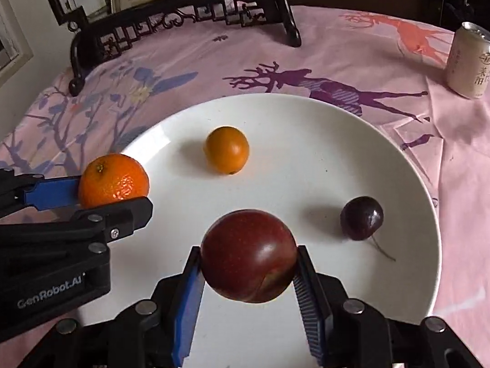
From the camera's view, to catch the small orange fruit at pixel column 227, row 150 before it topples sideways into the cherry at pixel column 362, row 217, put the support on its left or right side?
Right
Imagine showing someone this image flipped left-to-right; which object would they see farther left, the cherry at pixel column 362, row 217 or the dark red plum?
The cherry
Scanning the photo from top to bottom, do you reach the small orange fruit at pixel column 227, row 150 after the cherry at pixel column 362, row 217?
No
